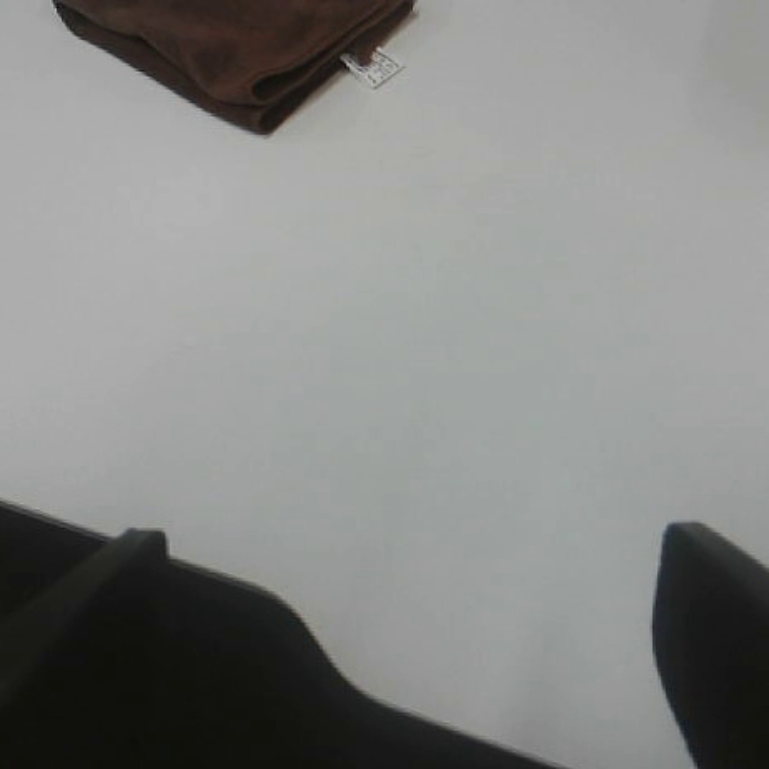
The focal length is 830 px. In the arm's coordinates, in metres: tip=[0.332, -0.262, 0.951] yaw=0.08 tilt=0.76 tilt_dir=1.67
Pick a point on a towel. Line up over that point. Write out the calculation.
Towel: pixel (235, 47)
Where the gripper would land: (404, 671)
Offset right in the image ~ -0.097 m
Offset up in the image ~ 0.342 m
Image right, in the arm's axes = (cos(yaw), sin(yaw)) = (cos(0.08), sin(0.08)) = (0.997, 0.080)
Image up, in the arm's axes = (-sin(yaw), cos(yaw)) = (-0.080, 0.997)
Move = offset right * image right + offset up * image up = -0.097 * (0.997, 0.080) + 0.342 * (-0.080, 0.997) = (-0.124, 0.333) m
Goal = tip + move = (0.332, -0.262) + (-0.124, 0.333) = (0.208, 0.071) m
Distance to move = sqrt((-0.124)**2 + 0.333**2) = 0.355 m
Lined up before the move (within 0.02 m)? 0.355 >= 0.02, so no
